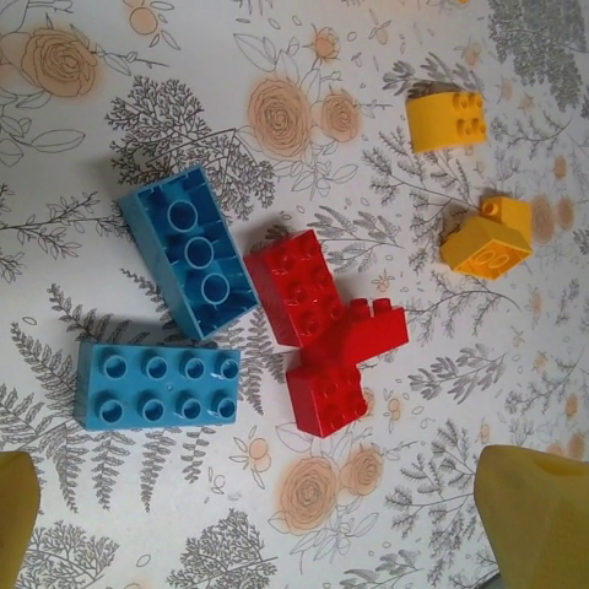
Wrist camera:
In the real world, the longest dimension of the blue lego at x=173, y=215 is about 63 mm.
The real-world width of the blue lego at x=173, y=215 is close to 35 mm.
The z-distance from the camera to the red lego at x=290, y=275 is 221 mm.
